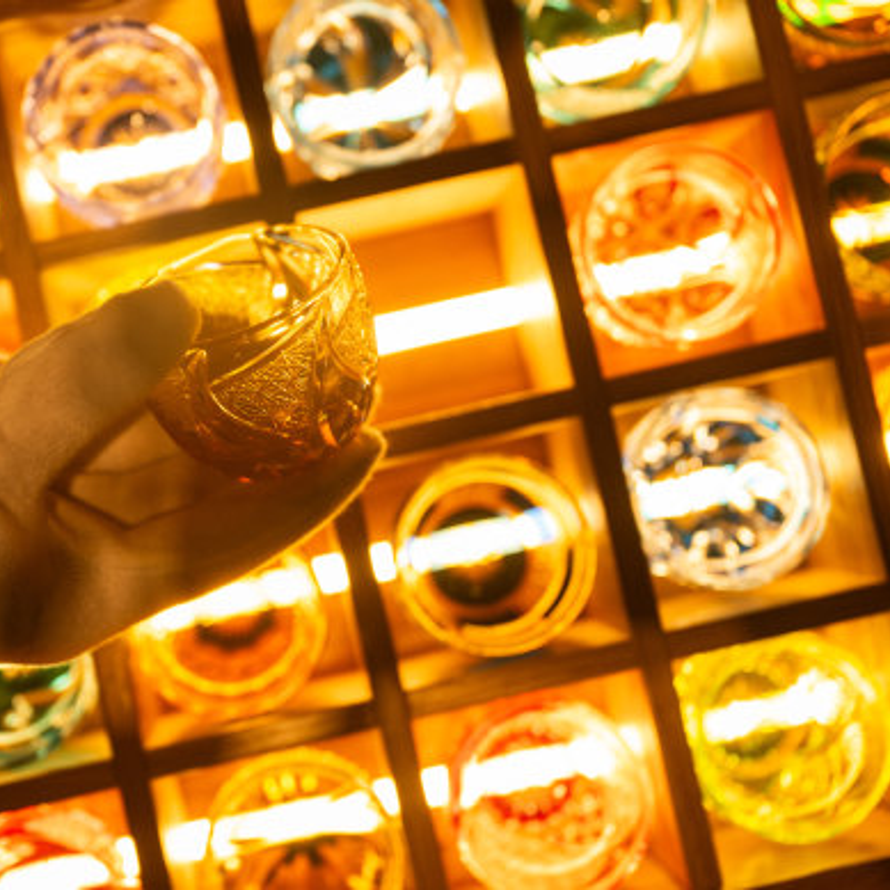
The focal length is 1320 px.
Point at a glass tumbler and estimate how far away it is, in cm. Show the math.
Pixel: (271, 351)
Opposite edges: (241, 477), (300, 227)
Apparent span = √((300 − 241)² + (477 − 227)²) = 257 px
Actual span ≈ 6.6 cm
Depth = focal length × actual span / apparent span = 1320 × 6.6 / 257 = 33.9 cm
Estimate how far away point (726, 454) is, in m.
0.461
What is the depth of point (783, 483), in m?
0.458
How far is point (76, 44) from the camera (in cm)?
44.5
